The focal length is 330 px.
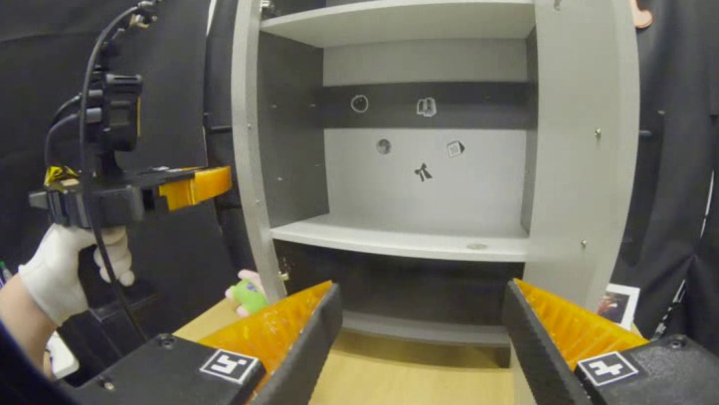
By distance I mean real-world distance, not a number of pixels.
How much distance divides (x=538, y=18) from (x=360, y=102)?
1.719 ft

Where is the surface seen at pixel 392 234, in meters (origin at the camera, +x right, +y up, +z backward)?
(0.067, -0.077, -0.667)

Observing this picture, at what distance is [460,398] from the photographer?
57.1 cm

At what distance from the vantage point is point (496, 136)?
0.696 m

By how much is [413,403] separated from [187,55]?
136.8 centimetres

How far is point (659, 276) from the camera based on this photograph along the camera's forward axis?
2.591 ft

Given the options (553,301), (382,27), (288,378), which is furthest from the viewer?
(382,27)

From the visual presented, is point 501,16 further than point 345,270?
No

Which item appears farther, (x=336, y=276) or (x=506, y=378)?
(x=336, y=276)

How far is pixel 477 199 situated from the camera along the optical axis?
2.542ft

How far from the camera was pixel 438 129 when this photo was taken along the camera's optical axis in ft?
2.443

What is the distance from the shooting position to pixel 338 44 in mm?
683

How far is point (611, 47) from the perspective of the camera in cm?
13.4

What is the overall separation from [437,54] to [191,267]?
1.205 meters

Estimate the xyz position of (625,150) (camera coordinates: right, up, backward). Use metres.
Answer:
(0.165, 0.032, -0.147)

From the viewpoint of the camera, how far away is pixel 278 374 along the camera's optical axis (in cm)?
8.4

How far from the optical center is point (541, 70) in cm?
35.3

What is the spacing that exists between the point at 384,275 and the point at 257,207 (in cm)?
40.9

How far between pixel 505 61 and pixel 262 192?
61.6 centimetres

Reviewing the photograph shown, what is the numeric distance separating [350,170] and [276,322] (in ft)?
2.519

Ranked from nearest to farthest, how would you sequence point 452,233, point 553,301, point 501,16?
point 553,301 → point 501,16 → point 452,233

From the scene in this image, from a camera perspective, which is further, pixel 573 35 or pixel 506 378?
pixel 506 378

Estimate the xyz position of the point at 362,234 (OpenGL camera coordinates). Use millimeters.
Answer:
(5, -77, -673)
